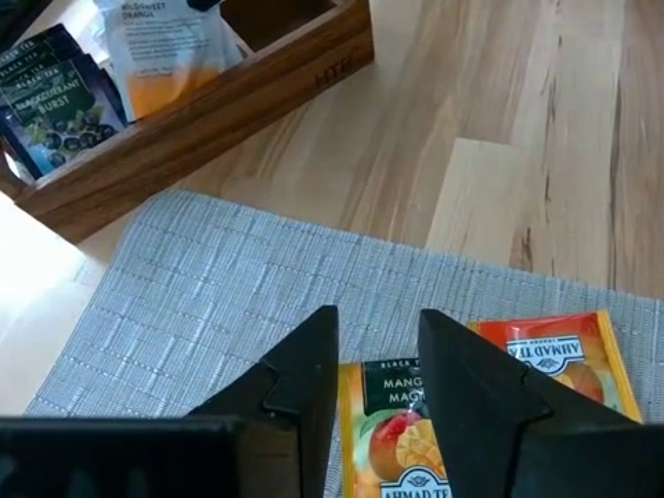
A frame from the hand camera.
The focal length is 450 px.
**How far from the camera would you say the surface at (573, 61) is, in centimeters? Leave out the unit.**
28.9

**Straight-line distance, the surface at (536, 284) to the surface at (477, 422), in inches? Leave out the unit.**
6.8

